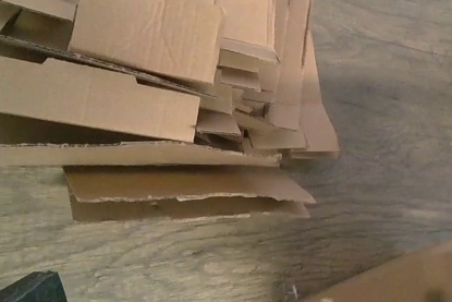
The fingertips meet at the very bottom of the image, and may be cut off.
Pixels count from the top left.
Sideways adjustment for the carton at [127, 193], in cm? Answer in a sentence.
Measured left/right from the fingertips, the carton at [127, 193] sits 8.1 cm left.
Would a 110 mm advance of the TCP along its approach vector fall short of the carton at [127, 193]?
yes
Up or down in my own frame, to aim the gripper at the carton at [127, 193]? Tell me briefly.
It's down.
